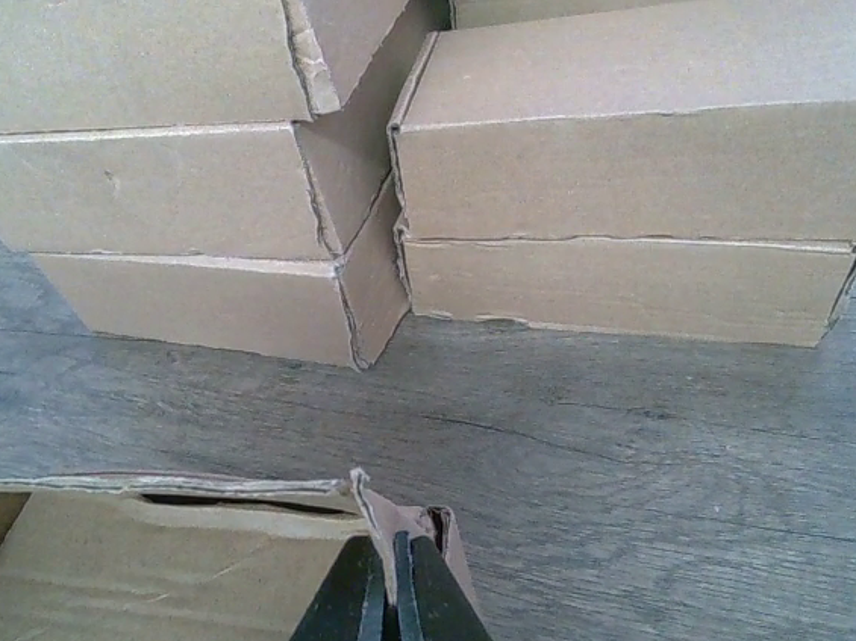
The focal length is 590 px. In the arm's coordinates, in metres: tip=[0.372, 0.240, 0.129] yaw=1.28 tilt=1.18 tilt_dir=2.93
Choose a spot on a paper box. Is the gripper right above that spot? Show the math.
Paper box: at (58, 64)
Spot straight below the gripper: (387, 574)
Error right in the image: about -0.113 m
Error up in the image: about 0.180 m
Image right, in the arm's axes = (cos(yaw), sin(yaw)) = (cos(1.28), sin(1.28)) = (0.287, 0.958)
Image up, in the arm's axes = (-sin(yaw), cos(yaw)) = (-0.958, 0.287)
Move = error right * image right + error up * image up = -0.113 * (0.287, 0.958) + 0.180 * (-0.958, 0.287) = (-0.205, -0.057) m
Goal = tip + move = (0.372, 0.240) + (-0.205, -0.057) = (0.167, 0.183) m
Length of the move = sqrt((-0.205)^2 + (-0.057)^2) = 0.213 m
Lined up (within 0.02 m)? 0.213 >= 0.02, so no
